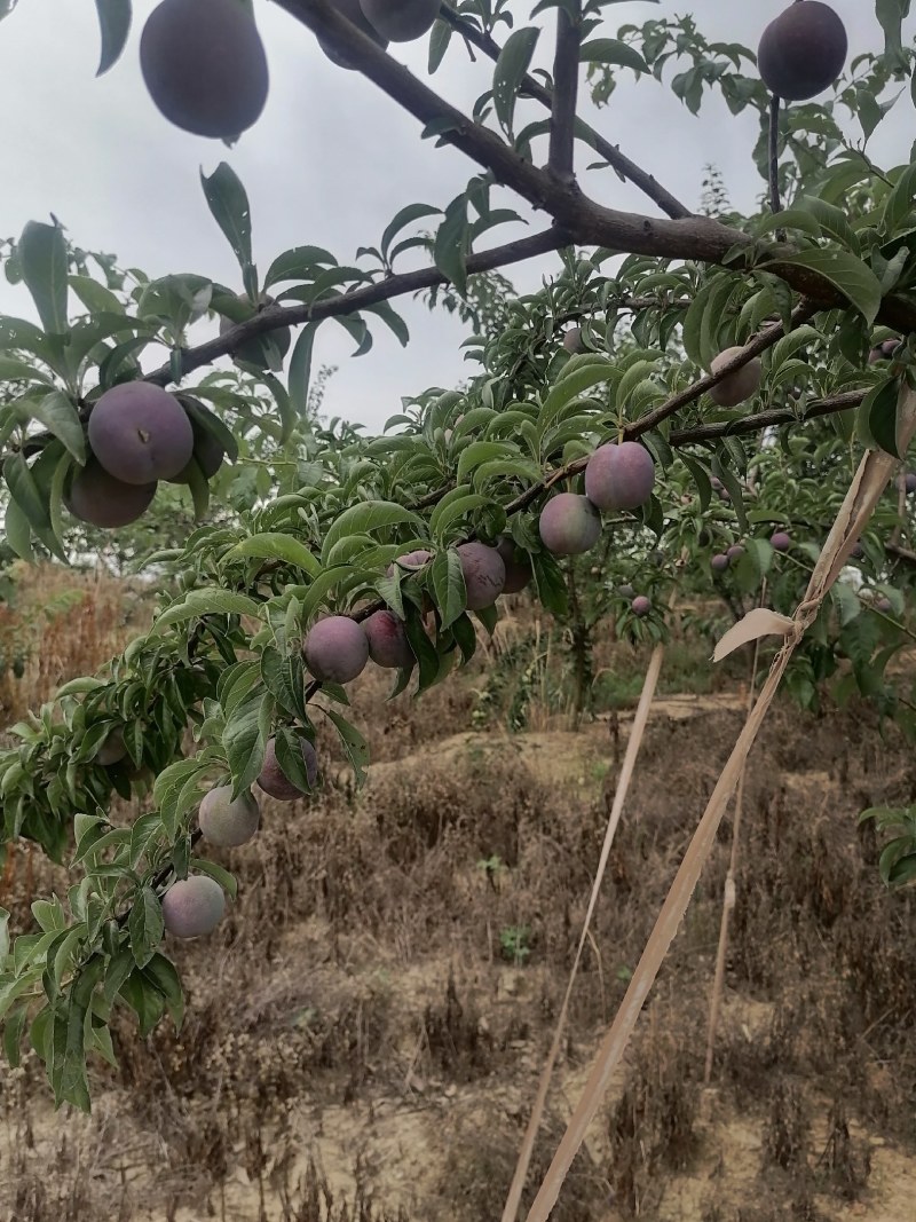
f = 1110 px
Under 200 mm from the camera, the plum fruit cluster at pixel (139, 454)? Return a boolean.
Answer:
False
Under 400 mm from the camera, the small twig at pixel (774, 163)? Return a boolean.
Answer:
False
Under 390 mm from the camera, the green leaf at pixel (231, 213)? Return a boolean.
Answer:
False
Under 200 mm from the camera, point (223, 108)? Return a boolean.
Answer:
False
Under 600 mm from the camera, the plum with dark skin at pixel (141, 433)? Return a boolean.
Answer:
True
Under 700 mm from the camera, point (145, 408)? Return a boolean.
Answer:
True
